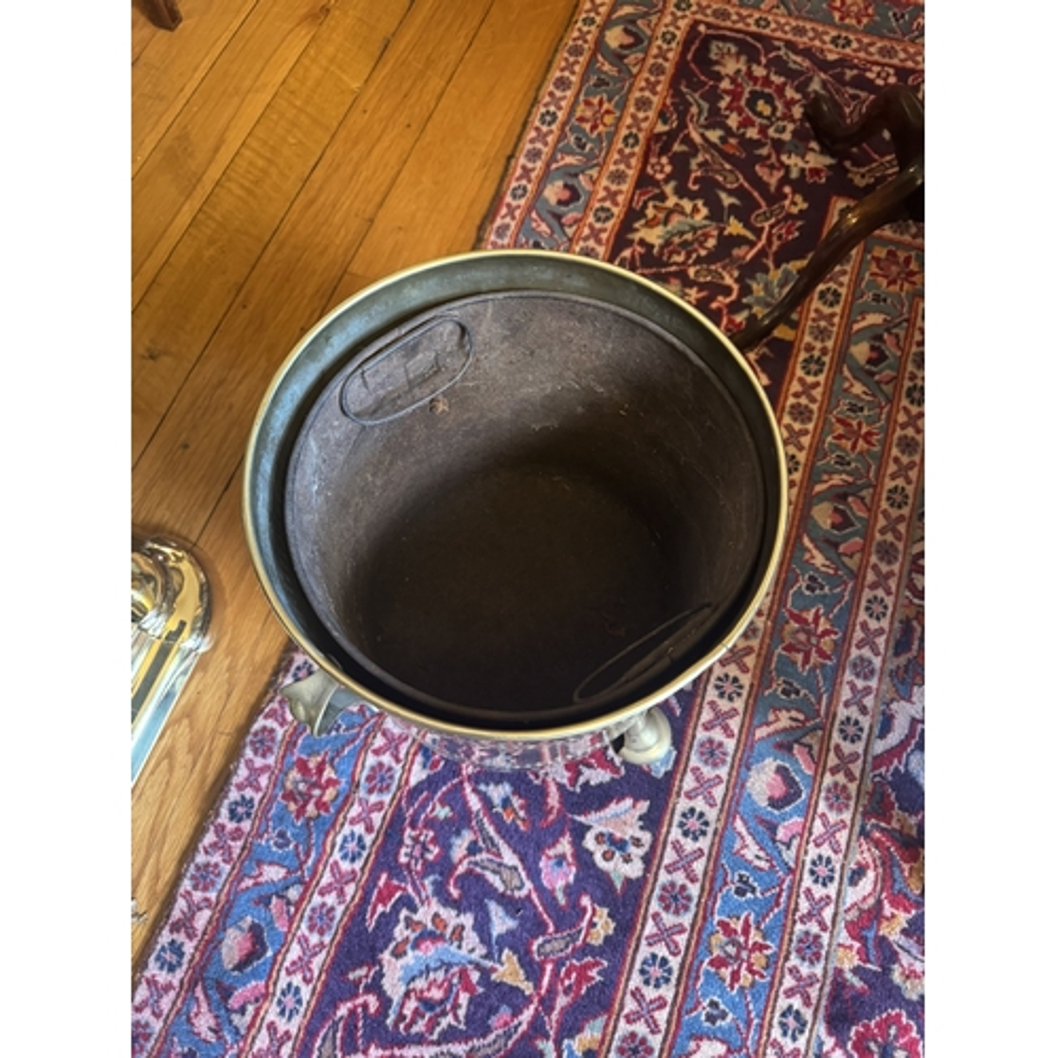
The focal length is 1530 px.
The brass coal bucket at (515, 504) — how wide is it in reality (cm)?
Answer: 30.9
How far is it from the brass coal bucket at (515, 504) over to the wooden furniture leg at (868, 210) (cm)?
Answer: 32.6
